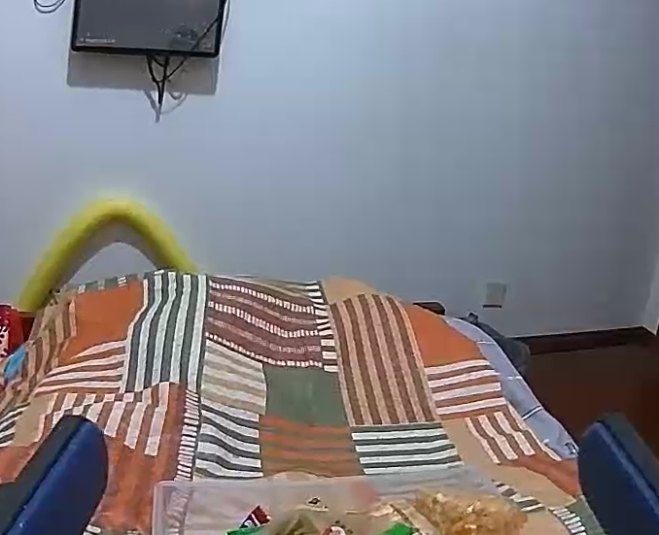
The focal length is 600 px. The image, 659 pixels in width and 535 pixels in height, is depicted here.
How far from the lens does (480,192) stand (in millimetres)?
1947

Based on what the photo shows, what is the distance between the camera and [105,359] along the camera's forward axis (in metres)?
0.726

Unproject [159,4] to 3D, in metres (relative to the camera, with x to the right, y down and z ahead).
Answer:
(-0.440, -0.674, 1.391)

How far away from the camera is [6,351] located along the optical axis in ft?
3.203

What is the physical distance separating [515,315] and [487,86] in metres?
0.867

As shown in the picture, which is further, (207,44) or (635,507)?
(207,44)

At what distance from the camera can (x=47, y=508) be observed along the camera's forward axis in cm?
8.9

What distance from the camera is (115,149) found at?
5.116 ft

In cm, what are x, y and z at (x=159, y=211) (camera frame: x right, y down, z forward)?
(-48.5, -16.0, 165.8)

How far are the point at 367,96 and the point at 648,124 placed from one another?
118.9 centimetres

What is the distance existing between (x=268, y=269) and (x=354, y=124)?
0.507 m

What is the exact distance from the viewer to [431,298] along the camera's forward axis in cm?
203.5

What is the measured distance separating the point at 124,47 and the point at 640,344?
2.323 m

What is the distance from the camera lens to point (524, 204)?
201.7 cm

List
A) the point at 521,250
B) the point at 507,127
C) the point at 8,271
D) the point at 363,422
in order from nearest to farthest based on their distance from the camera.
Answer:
the point at 363,422 < the point at 8,271 < the point at 507,127 < the point at 521,250

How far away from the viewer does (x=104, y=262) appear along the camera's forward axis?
5.357 ft

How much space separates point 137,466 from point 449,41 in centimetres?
157.9

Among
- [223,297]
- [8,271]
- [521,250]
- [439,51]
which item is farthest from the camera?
[521,250]

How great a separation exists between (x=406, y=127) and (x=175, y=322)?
3.960 feet

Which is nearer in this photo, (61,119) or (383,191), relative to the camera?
(61,119)

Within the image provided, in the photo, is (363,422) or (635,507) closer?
(635,507)

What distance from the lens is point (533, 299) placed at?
2182mm

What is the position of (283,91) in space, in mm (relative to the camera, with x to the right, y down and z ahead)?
(-132, -498, 1645)
